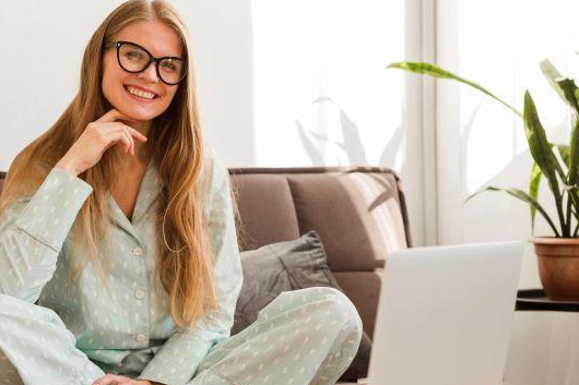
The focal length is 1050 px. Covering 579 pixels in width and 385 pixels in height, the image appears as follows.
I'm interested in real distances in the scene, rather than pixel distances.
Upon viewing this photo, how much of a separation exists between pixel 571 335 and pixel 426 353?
1.92 meters

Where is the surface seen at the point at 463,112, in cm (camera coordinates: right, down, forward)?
(55, -25, 335)

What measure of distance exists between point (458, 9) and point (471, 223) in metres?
0.68

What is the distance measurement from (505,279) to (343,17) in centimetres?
208

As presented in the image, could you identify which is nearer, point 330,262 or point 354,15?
point 330,262

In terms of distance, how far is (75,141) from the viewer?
2.15 metres

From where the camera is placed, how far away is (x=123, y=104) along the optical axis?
2171mm

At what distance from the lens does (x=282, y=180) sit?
2842 millimetres

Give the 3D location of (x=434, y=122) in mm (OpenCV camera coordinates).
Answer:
(474, -229, 3469)

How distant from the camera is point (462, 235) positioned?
336 cm

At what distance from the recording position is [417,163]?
11.4 ft

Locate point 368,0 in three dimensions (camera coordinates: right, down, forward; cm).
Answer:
(25, -62, 338)

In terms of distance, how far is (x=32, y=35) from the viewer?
2880 millimetres

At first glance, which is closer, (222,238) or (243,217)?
(222,238)

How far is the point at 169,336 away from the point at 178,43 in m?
0.62

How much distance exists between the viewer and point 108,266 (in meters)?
2.13

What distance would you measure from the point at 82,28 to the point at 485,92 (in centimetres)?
112

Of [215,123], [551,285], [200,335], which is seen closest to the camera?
[200,335]

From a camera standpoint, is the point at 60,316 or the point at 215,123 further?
the point at 215,123

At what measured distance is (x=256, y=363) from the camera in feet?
6.41

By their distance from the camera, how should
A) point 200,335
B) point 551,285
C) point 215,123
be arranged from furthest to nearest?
point 215,123 > point 551,285 > point 200,335

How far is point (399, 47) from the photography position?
3.42m

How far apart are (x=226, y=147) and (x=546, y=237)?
99 centimetres
